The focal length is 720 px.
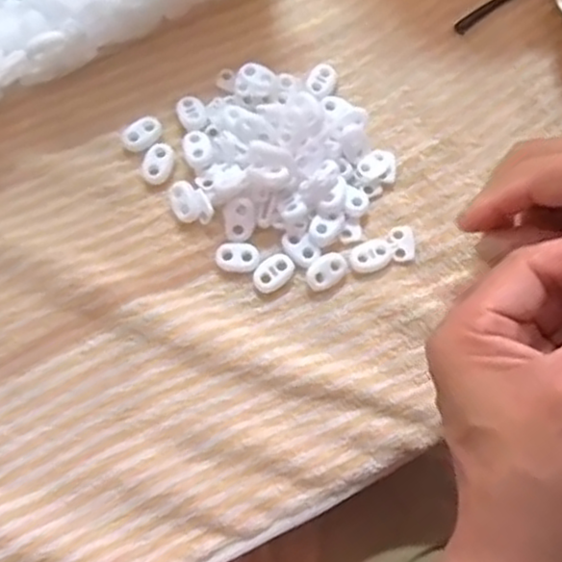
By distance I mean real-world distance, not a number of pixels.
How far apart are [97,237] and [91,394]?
0.264ft

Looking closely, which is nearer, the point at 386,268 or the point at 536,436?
the point at 536,436

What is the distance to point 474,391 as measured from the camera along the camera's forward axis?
25.1 centimetres

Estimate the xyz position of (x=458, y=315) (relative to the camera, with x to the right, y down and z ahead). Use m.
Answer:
(0.066, 0.013, 0.266)

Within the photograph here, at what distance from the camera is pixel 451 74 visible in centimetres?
40.4

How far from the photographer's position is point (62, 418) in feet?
1.164

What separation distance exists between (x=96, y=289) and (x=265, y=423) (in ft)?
0.356

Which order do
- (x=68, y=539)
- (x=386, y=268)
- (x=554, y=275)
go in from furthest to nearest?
(x=386, y=268), (x=68, y=539), (x=554, y=275)

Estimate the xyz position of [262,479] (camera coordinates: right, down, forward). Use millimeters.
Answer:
(-9, 94, 343)

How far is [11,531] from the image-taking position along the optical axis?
0.338 m

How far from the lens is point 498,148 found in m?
0.389

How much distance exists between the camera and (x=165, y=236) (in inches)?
14.90

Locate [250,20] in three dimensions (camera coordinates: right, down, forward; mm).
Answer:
(-17, -149, 413)

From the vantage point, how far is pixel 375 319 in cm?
36.7

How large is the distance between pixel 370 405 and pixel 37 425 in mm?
162

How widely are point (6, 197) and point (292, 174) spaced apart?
151 mm

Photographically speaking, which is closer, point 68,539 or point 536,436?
point 536,436

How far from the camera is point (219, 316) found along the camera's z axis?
1.198 feet

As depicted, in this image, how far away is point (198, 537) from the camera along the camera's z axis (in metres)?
0.337

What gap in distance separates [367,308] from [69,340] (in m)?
0.150

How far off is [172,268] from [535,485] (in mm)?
211

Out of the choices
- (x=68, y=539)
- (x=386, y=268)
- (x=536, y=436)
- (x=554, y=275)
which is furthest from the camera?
(x=386, y=268)

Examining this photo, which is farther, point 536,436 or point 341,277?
point 341,277
